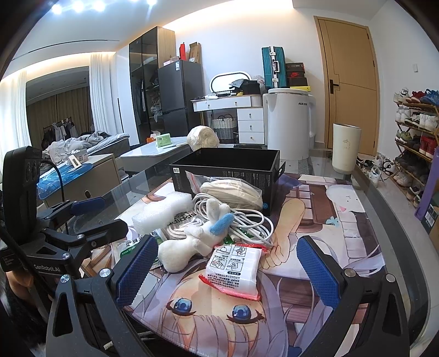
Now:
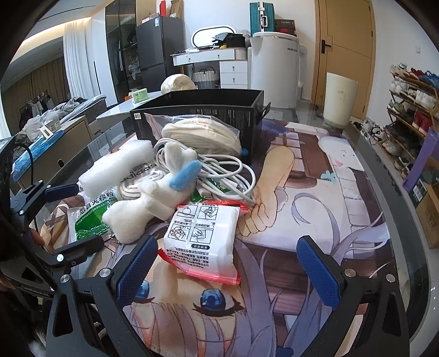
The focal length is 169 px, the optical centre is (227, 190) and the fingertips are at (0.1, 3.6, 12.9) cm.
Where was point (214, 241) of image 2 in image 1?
[243, 270]
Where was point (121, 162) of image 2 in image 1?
[169, 210]
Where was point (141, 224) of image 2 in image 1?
[187, 258]
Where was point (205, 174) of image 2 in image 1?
[236, 224]
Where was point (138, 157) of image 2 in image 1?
[181, 206]
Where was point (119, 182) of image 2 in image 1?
[166, 225]
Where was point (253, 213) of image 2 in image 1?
[272, 253]
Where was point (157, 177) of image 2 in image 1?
[198, 224]
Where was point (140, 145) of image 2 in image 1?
[183, 197]
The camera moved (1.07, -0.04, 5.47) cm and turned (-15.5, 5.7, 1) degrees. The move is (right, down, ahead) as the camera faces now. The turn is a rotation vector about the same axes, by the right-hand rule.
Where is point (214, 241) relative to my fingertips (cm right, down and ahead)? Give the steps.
Match in image 1: (243, 270)
Lens distortion: too large to triangulate
Estimated depth ≈ 10.6 cm
Right of the camera = (x − centre x) × depth ÷ focal length = (214 − 227) × 10.6 ÷ 169 = -0.8 cm
Down from the camera = (y − centre y) × depth ÷ focal length = (241 − 190) × 10.6 ÷ 169 = 3.2 cm
From the fingertips = (right, down, depth) − fingertips = (-0.8, 3.2, 10.6) − (0.1, 3.6, 12.9) = (-0.9, -0.4, -2.3) cm
Between the fingers? yes
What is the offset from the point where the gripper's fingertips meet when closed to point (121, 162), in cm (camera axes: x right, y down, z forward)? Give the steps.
Match in image 1: (169, 210)
Lens distortion: too large to triangulate
Estimated depth ≈ 14.2 cm
Right of the camera ≈ -10.6 cm
Down from the camera ≈ -2.8 cm
From the fingertips = (right, down, depth) − fingertips = (-10.6, -2.8, 14.2) − (0.1, 3.6, 12.9) = (-10.7, -6.4, 1.3) cm
Between the fingers? no
